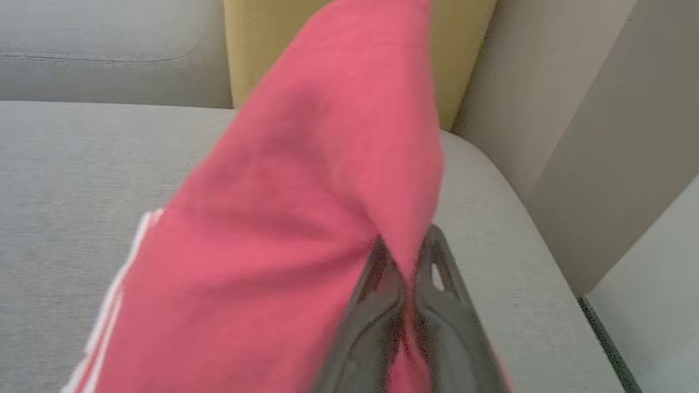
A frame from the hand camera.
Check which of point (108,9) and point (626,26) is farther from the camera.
point (108,9)
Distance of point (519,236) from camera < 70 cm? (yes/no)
yes
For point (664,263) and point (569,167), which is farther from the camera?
point (664,263)
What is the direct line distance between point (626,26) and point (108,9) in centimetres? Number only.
59.4
